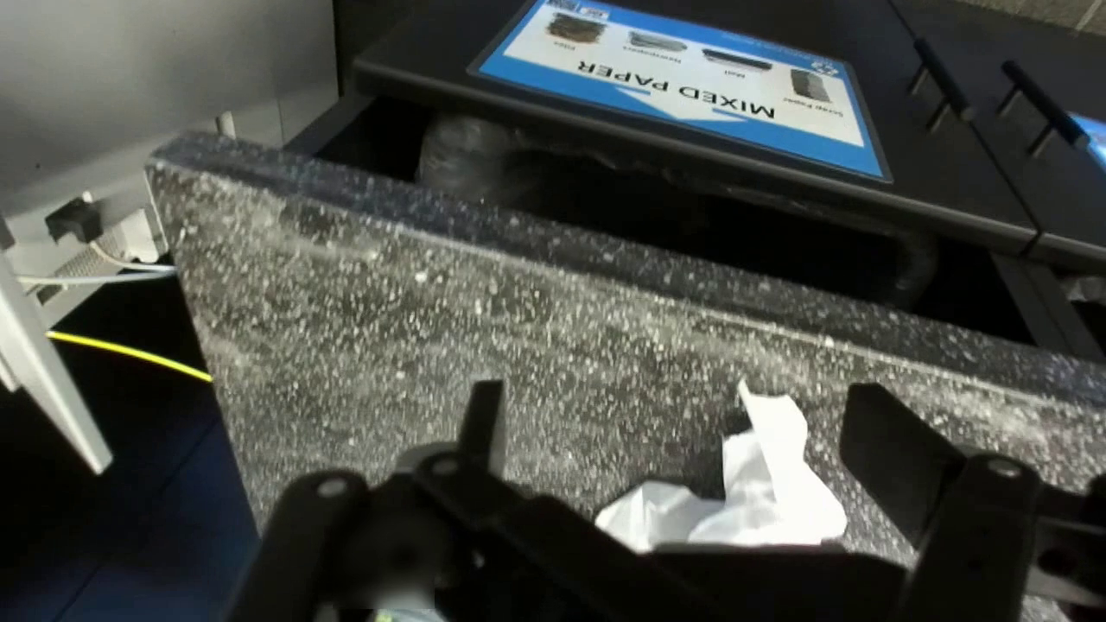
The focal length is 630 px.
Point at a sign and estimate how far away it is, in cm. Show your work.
Location: (689, 74)
Edges: (511, 29), (868, 121)
Apparent span = √((868 − 511)² + (121 − 29)²) = 369 px
True span ≈ 28.3 cm
Depth = focal length × true span ÷ apparent span = 630 × 28.3 ÷ 369 = 48.3 cm
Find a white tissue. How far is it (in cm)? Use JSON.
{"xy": [781, 508], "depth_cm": 24.8}
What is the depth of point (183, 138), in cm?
29.0
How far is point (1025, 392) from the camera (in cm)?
26.3
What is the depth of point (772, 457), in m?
0.261
